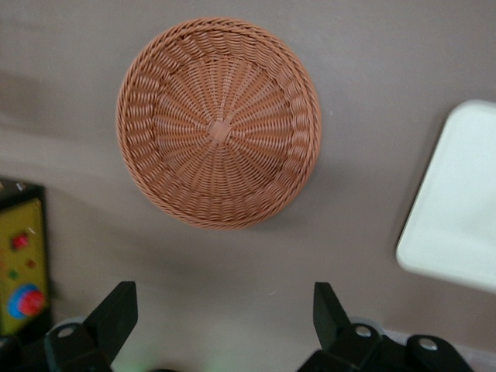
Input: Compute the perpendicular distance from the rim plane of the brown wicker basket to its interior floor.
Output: 47 mm
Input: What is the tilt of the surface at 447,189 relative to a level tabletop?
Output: 1°
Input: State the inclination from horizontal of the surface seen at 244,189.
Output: 12°
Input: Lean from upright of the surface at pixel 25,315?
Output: 2°
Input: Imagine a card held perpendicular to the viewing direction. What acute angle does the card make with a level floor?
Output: 17°
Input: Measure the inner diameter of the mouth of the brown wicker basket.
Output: 274 mm
